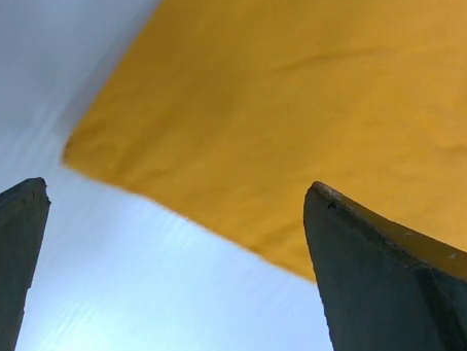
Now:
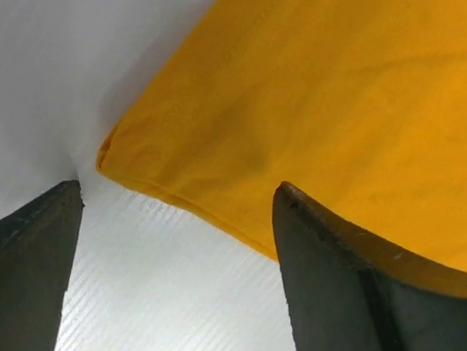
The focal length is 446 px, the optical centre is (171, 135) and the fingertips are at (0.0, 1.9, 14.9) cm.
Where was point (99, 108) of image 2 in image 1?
[60, 112]
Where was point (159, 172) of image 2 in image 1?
[117, 165]
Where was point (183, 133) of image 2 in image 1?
[133, 131]
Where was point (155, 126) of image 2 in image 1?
[108, 125]
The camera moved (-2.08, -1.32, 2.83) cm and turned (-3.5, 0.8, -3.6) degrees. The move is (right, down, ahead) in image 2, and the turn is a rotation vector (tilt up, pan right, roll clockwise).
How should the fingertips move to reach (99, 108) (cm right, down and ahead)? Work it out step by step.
Match in image 1: (60, 112)
Lens distortion: small
With the camera's turn undone = (60, 112) rotated by (3.5, -0.8, 3.6) degrees = (55, 77)
Parallax in x = 55 - 99 = -44 px
Pixels from centre = 55 - 171 = -116 px
Depth = (focal length * move right - pixels from centre * move ahead) / parallax = (446 * (-2.08) - (-116) * 2.83) / (-44) = (-927.68 - (-328.28)) / (-44) = -599.4 / (-44) = 13.6 cm
Right of the camera = (x - centre x) * depth / focal length = (99 - 171) * 13.6 / 446 = -2.2 cm
Down from the camera = (y - centre y) * depth / focal length = (108 - 135) * 13.6 / 446 = -0.8 cm
Offset = (right, down, depth) - fingertips = (-2.2, -0.8, 13.6) - (0.0, 1.9, 14.9) = (-2.2, -2.7, -1.3) cm
Between the fingers? no
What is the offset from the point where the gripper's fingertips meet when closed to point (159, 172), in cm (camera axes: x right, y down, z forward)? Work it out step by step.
Match in image 1: (117, 165)
Lens distortion: small
With the camera's turn undone = (117, 165) rotated by (3.5, -0.8, 3.6) degrees = (110, 134)
Parallax in x = 110 - 159 = -49 px
Pixels from centre = 110 - 171 = -61 px
Depth = (focal length * move right - pixels from centre * move ahead) / parallax = (446 * (-2.08) - (-61) * 2.83) / (-49) = (-927.68 - (-172.63)) / (-49) = -755.05 / (-49) = 15.4 cm
Right of the camera = (x - centre x) * depth / focal length = (159 - 171) * 15.4 / 446 = -0.4 cm
Down from the camera = (y - centre y) * depth / focal length = (172 - 135) * 15.4 / 446 = 1.3 cm
Offset = (right, down, depth) - fingertips = (-0.4, 1.3, 15.4) - (0.0, 1.9, 14.9) = (-0.4, -0.6, 0.5) cm
Between the fingers? maybe
